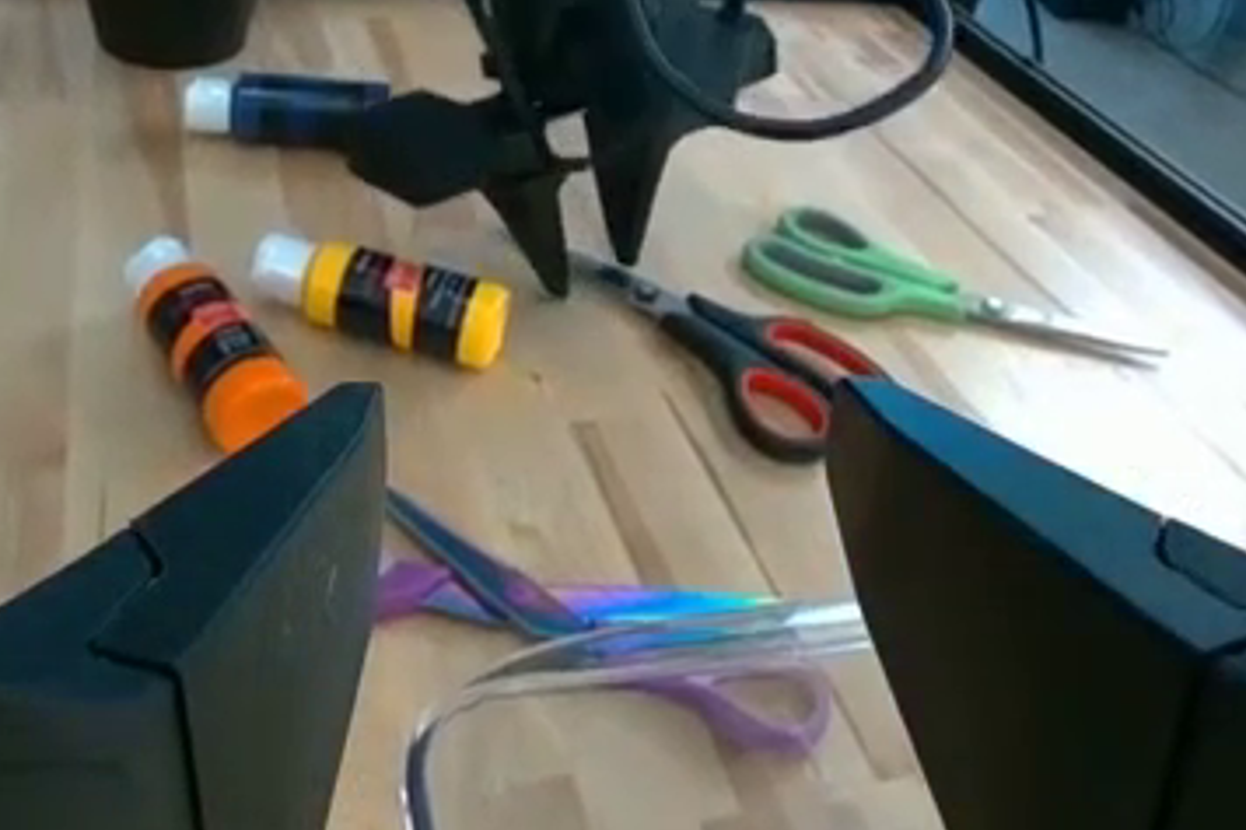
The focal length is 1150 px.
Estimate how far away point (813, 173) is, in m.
0.627
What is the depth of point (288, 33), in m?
0.672
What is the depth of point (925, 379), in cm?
48.5
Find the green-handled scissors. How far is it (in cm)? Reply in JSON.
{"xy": [817, 260], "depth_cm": 53.7}
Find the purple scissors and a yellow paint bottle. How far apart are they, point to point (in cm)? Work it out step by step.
Purple scissors: at (505, 590), depth ≈ 35.7 cm
Yellow paint bottle: at (411, 306), depth ≈ 43.4 cm
Gap in the image plane ≈ 9.2 cm
Depth gap = 43.4 - 35.7 = 7.7 cm
Distance = √(gap in the image plane² + depth gap²) = √(9.2² + 7.7²) = 12.0 cm
